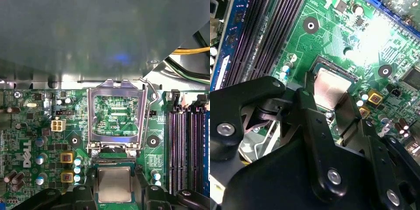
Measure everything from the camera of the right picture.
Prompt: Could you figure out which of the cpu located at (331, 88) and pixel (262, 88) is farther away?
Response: cpu located at (331, 88)

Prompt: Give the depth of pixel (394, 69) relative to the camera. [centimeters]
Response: 15.1

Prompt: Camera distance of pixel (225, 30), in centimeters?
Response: 10.2

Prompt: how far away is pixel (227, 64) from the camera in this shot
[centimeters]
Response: 13.4

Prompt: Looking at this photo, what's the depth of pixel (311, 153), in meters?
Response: 0.073

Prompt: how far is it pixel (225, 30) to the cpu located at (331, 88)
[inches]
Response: 3.5

